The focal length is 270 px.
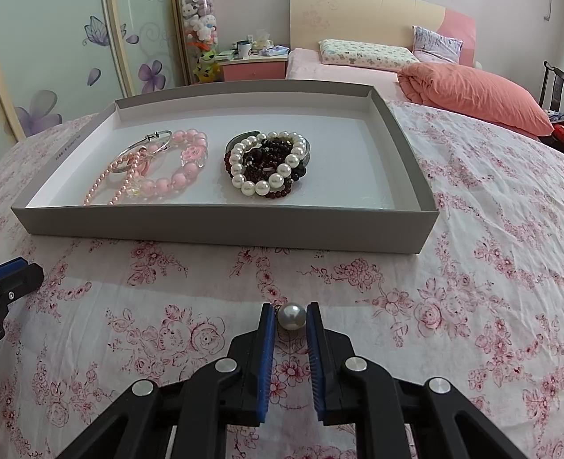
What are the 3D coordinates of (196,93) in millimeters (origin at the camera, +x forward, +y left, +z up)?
(286, 102, 162)

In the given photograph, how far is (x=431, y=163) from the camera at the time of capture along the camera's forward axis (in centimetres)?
21.6

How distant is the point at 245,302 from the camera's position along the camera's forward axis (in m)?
0.134

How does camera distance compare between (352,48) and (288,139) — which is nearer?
(288,139)

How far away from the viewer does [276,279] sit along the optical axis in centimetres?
14.3

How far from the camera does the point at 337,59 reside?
1.438m

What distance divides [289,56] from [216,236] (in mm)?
1930

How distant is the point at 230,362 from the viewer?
76 millimetres

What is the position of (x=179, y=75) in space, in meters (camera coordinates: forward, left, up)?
(1.886, 0.847, 1.279)

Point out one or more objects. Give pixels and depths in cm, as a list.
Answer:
- tray [220,225]: 14.3 cm

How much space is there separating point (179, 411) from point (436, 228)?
176mm

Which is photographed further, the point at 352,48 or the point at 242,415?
the point at 352,48

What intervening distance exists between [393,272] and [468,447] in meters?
0.107

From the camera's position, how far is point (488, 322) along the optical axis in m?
0.115

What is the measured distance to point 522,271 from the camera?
0.135 m

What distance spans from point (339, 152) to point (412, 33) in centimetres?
215.0

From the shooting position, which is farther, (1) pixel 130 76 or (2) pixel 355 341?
(1) pixel 130 76

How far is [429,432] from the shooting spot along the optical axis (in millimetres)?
49
